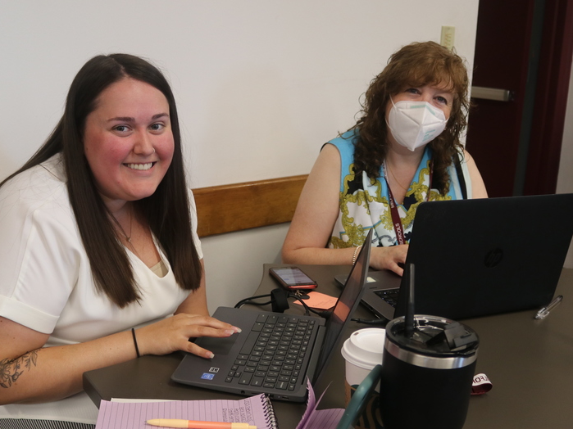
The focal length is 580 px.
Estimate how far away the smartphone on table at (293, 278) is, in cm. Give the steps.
Edges: (269, 269), (317, 285)
Real size ≈ 12.7 cm
Size in pixels = √((317 − 269)² + (285 − 269)²) = 51 px
Depth = focal length × real size ÷ size in pixels = 580 × 12.7 ÷ 51 = 144.4 cm
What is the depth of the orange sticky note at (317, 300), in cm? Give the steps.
Edges: (303, 296), (335, 305)
Real size ≈ 7.7 cm
Size in pixels = √((335 − 303)² + (305 − 296)²) = 33 px
Depth = focal length × real size ÷ size in pixels = 580 × 7.7 ÷ 33 = 135.3 cm
